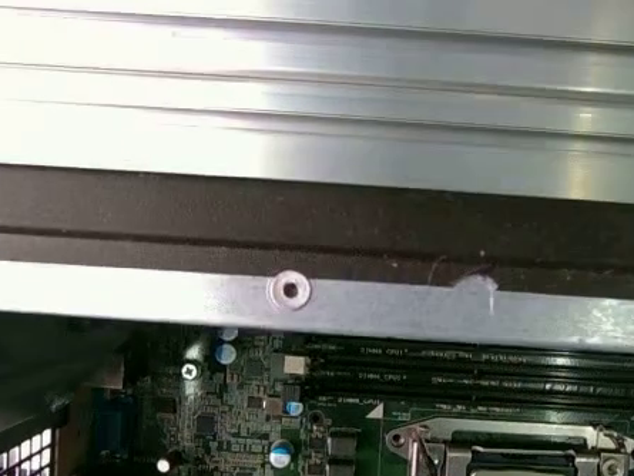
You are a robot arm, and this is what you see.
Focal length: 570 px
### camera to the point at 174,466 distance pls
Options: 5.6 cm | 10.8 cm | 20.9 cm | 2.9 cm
20.9 cm

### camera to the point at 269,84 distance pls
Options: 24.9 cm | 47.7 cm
24.9 cm

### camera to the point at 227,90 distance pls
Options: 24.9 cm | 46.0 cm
24.9 cm

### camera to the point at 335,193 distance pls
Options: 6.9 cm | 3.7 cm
6.9 cm

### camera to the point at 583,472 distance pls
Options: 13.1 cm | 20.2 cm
20.2 cm

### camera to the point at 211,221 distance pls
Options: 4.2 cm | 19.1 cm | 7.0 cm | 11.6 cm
7.0 cm

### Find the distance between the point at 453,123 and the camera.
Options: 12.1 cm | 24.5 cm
24.5 cm

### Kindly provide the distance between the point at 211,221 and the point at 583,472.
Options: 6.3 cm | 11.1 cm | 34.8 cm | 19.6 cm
19.6 cm

